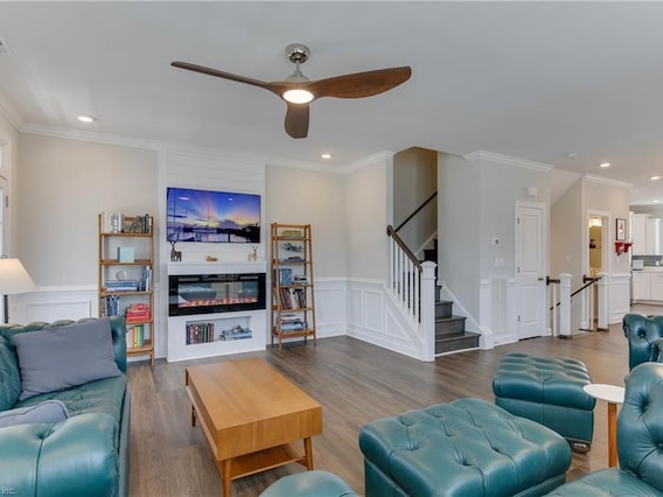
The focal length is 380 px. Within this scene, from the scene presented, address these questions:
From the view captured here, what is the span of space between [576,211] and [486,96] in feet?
15.0

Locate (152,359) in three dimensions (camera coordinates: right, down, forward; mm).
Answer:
(-2130, 1333, 4646)

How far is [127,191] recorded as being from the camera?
15.9ft

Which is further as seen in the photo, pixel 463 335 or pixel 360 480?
pixel 463 335

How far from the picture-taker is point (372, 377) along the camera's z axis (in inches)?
160

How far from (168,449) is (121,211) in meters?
3.20

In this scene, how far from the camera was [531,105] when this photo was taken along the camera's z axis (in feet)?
11.9

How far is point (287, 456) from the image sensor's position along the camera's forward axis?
7.62ft

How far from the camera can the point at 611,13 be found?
7.20 feet

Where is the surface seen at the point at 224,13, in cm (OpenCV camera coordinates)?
(-63, -141, 231)

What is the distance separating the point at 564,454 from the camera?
174 cm

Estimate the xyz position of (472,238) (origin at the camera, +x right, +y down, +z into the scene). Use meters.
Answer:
(2.05, -0.14, 5.44)

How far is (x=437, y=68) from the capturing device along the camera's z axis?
2.91 m

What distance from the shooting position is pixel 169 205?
500cm

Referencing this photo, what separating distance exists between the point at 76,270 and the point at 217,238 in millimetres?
1633

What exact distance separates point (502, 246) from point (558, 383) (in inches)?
134

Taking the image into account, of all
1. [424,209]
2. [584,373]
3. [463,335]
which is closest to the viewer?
[584,373]

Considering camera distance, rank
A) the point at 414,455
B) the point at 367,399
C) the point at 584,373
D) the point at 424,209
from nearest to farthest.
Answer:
the point at 414,455, the point at 584,373, the point at 367,399, the point at 424,209

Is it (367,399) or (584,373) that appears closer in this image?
(584,373)

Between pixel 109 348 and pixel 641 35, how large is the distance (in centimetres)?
419

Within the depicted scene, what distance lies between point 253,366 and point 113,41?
255 cm

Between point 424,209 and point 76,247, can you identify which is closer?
point 76,247

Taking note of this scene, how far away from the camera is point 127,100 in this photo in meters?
3.63
